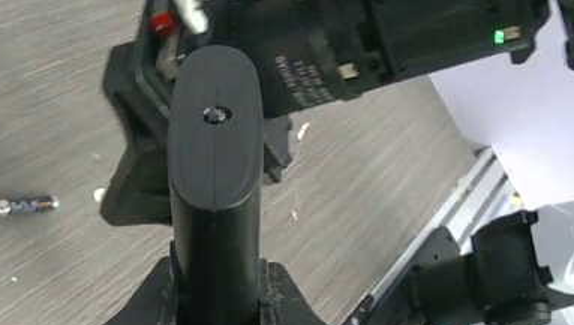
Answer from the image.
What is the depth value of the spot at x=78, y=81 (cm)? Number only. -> 44
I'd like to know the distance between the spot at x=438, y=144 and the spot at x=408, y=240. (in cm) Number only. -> 17
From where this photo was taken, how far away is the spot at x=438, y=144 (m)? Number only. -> 0.78
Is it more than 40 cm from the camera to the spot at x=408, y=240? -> yep
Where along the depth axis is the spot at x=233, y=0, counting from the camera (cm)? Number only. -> 25
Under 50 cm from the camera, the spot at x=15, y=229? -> yep
